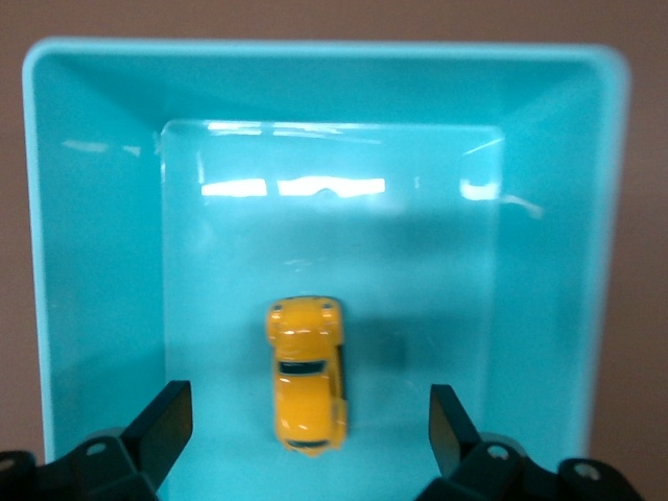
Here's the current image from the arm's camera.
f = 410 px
Q1. What distance separates the yellow beetle car at x=307, y=375 from the spot at pixel x=114, y=468? Tell me briefly.
A1. roughly 155 mm

Q2. How far is the spot at pixel x=334, y=439 from me, looking through this camera? Tell me briefly.
A2. Looks like 257 mm.

Q3. How far does the spot at pixel x=341, y=223 sit from the spot at pixel x=334, y=439? Tell me briefly.
A3. roughly 139 mm

Q4. The yellow beetle car at x=307, y=375 is how far from the camera? Use a full sentence.
A4. The camera is 246 mm from the yellow beetle car at x=307, y=375.

Q5. Tell me the distance between the camera and the spot at pixel x=341, y=223. Tell me briefly.
A5. Roughly 270 mm from the viewpoint.

Q6. distance the spot at pixel x=321, y=477 and the spot at pixel x=283, y=468
Tell me briefly.
A6. Close to 29 mm.

